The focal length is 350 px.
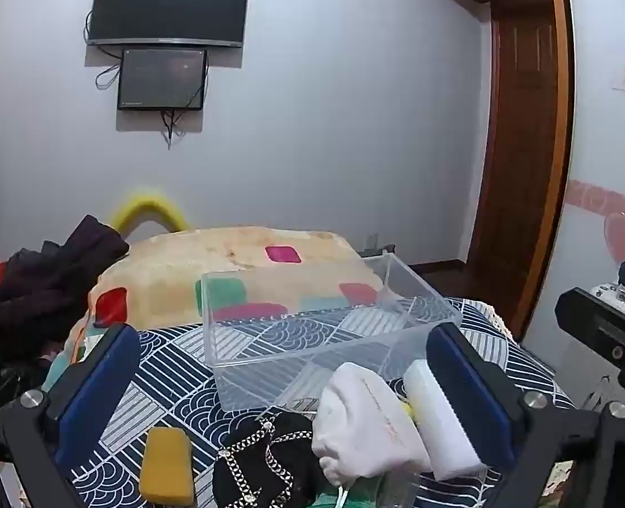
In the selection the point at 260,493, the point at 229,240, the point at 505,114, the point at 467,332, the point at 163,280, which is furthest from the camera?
the point at 505,114

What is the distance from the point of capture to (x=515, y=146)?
1.89 metres

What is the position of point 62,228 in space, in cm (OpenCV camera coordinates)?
(-122.0, -10.4, 136.4)

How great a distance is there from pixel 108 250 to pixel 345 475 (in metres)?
0.84

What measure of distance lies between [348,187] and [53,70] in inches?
66.18

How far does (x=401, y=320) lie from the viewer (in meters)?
0.44

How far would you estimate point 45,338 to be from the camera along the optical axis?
575mm

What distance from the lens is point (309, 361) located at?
0.969ft

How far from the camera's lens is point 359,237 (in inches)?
81.65

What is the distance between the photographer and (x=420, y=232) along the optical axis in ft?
7.42

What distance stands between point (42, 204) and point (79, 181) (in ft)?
0.77

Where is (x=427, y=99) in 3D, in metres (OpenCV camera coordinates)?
(0.737, -0.946, 1.918)

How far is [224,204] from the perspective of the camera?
167.2 cm

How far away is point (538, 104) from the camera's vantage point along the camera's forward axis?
1.66 m

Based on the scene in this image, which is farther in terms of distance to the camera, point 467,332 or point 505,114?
point 505,114

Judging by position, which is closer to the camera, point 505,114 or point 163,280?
point 163,280

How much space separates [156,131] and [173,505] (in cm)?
155.6

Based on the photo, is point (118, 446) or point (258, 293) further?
point (258, 293)

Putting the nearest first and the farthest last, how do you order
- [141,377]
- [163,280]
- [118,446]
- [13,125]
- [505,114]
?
[118,446], [141,377], [163,280], [13,125], [505,114]

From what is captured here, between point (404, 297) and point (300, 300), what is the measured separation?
0.14m

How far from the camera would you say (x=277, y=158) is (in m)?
1.69

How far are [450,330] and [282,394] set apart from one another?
23.7 cm

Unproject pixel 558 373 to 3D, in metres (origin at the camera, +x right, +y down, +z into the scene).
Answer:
(1.077, 0.537, 1.158)
